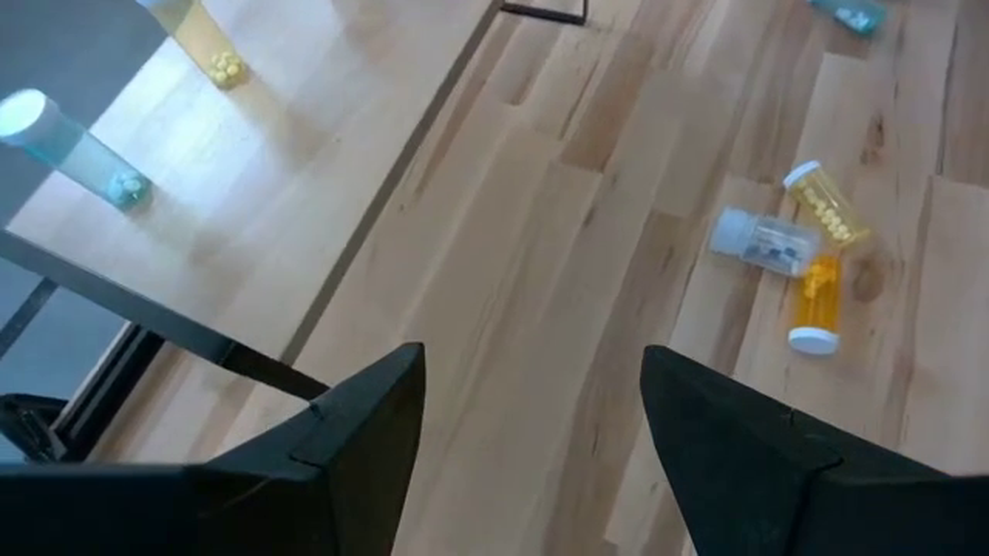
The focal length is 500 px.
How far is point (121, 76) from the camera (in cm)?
184.1
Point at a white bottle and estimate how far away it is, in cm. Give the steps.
Position in the image: (774, 244)
Endpoints: (715, 224), (814, 257)
Size in the image = sqrt((814 - 715)^2 + (257 - 224)^2) = 104 px
True size ≈ 6.6 cm
Depth = focal length * true size / size in the image = 500 * 6.6 / 104 = 31.7 cm
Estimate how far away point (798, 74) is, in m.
0.412
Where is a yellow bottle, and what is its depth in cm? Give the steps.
Position in the image: (815, 339)
Endpoints: (814, 261), (814, 354)
Size in the image = 354 - 261 = 93 px
True size ≈ 6.2 cm
Depth = focal length * true size / size in the image = 500 * 6.2 / 93 = 33.3 cm
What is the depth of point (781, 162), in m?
0.383
